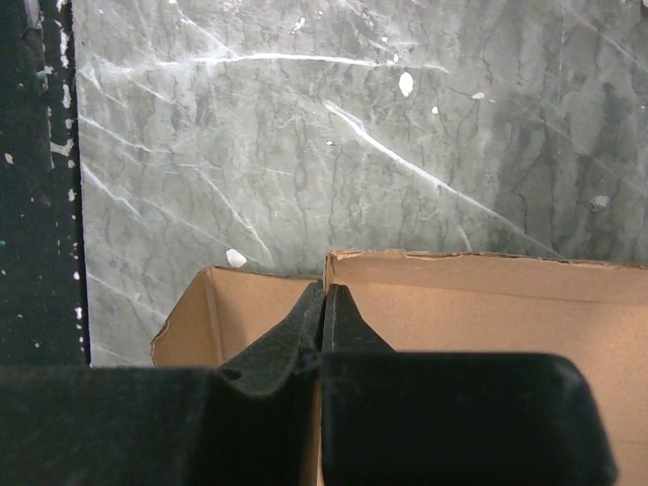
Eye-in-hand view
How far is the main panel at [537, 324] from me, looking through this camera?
7.7in
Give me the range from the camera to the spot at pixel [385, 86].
6.7in
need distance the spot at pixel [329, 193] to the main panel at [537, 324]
4.4in
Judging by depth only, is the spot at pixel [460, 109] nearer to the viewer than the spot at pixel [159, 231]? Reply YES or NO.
YES
